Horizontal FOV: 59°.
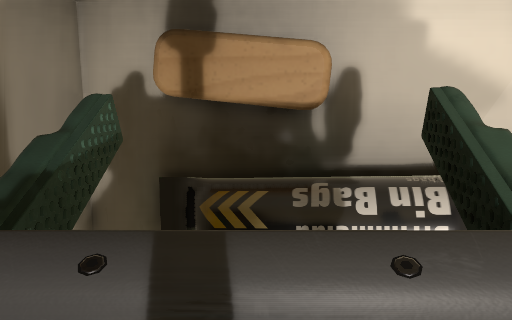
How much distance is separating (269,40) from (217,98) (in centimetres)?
4.0

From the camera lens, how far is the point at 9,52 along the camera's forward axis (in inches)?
8.52

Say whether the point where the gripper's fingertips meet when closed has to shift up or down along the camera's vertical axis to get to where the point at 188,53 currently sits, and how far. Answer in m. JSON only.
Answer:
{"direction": "up", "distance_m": 0.040}

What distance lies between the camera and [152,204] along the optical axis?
11.17 inches

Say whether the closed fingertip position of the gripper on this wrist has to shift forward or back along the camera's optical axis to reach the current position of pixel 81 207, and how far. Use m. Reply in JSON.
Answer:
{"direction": "back", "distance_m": 0.028}

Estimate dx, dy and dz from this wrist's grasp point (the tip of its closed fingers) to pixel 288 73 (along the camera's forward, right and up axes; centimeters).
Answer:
(6.7, 1.2, 2.8)

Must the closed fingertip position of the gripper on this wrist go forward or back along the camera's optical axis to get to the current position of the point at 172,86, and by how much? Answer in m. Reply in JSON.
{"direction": "forward", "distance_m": 0.076}

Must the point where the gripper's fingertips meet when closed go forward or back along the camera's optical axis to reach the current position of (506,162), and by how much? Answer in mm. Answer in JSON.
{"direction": "back", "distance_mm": 50}

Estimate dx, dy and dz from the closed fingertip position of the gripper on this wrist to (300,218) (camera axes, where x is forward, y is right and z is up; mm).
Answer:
(56, 17, -45)

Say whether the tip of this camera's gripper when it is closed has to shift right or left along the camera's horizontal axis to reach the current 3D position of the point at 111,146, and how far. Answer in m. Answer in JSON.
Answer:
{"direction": "left", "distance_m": 0.055}

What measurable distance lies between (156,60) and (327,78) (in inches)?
3.58

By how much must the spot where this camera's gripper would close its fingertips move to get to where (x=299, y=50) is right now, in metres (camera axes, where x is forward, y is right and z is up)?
(0.065, 0.018, 0.039)

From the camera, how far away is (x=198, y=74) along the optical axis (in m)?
0.236

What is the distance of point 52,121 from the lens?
250 mm

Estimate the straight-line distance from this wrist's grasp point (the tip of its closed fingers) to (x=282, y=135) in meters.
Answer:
0.105

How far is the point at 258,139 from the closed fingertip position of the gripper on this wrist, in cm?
10.7

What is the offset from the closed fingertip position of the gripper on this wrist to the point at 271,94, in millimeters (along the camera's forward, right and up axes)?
(69, 4, 17)

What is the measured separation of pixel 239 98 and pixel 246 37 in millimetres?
31

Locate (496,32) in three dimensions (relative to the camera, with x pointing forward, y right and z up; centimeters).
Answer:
(24.5, 13.1, 7.0)

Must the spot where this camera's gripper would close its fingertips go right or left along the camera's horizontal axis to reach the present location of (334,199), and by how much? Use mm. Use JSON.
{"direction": "right", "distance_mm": 34}
